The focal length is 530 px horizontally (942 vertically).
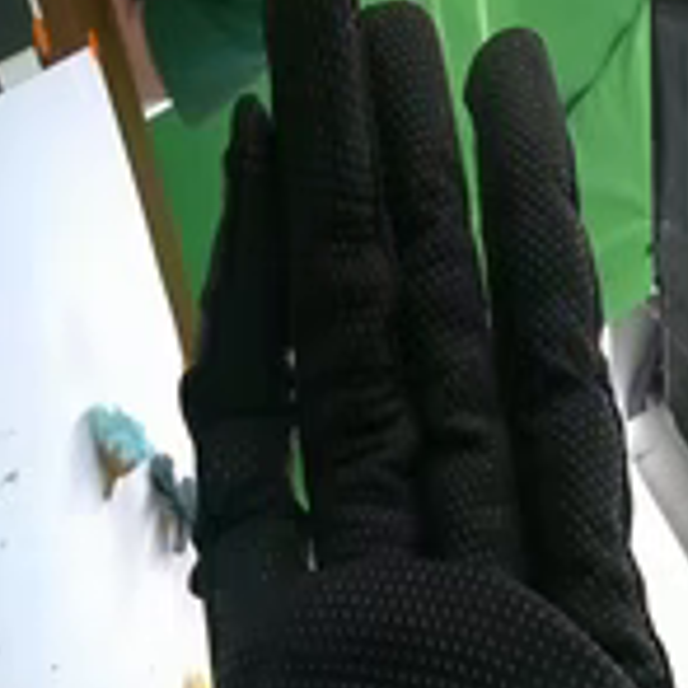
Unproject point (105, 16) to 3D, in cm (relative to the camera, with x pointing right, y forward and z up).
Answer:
(-18.7, 44.9, 14.6)

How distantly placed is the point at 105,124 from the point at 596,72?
4.865 feet

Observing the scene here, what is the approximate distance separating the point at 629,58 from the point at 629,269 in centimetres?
41.3

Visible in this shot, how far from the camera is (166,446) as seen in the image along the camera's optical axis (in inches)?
16.44

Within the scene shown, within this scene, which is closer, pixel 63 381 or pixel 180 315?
pixel 63 381

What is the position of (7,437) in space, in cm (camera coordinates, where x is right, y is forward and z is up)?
(-15.2, 26.0, -2.4)

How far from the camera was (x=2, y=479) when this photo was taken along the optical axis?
0.827 feet

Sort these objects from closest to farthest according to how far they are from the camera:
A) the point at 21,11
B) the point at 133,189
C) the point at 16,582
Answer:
the point at 16,582 → the point at 21,11 → the point at 133,189

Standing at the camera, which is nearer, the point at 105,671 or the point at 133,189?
the point at 105,671

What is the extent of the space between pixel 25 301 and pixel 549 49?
1.478 metres

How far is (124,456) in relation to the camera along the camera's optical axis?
0.321m

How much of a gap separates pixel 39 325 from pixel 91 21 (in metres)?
0.186

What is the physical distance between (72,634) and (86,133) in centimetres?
19.5

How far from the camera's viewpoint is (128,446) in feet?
1.051

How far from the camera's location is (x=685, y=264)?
134.06 inches

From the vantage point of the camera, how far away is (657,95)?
10.385 feet

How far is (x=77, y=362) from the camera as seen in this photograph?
12.68 inches

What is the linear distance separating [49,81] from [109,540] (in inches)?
6.37

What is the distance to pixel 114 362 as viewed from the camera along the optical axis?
36.5 cm

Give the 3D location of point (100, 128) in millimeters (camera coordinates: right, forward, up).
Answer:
(-172, 405, 87)

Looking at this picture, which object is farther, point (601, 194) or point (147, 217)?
point (601, 194)

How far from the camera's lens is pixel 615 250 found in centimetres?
168.3

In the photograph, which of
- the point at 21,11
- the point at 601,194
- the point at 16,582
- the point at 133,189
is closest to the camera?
the point at 16,582
